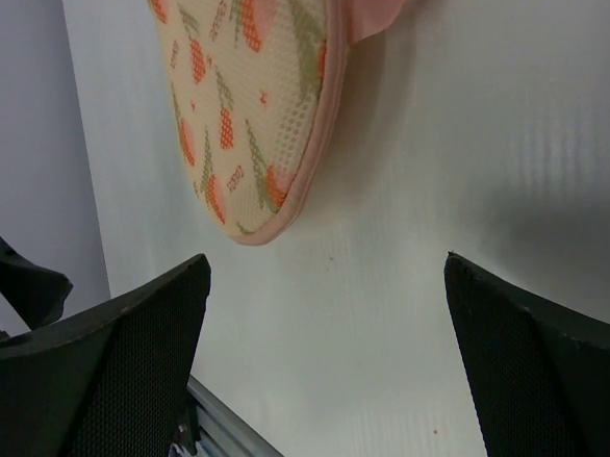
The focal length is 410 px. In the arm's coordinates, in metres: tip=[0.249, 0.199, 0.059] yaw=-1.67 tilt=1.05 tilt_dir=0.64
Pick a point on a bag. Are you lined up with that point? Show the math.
Bag: pixel (257, 30)
Going straight down, the gripper lands at: (413, 241)
Gap right in the picture ~ -0.043 m
Gap up in the picture ~ 0.090 m
Picture right, in the arm's axes = (cos(yaw), sin(yaw)) = (cos(-1.67), sin(-1.67)) = (-0.099, -0.995)
Picture up, in the arm's axes = (-sin(yaw), cos(yaw)) = (0.995, -0.099)
Move = gap right * picture right + gap up * picture up = -0.043 * (-0.099, -0.995) + 0.090 * (0.995, -0.099) = (0.094, 0.034) m
Goal = tip + move = (0.249, 0.199) + (0.094, 0.034) = (0.343, 0.233) m
Distance to move = sqrt(0.094**2 + 0.034**2) = 0.100 m
Lined up (within 0.02 m)? 0.100 >= 0.02, so no
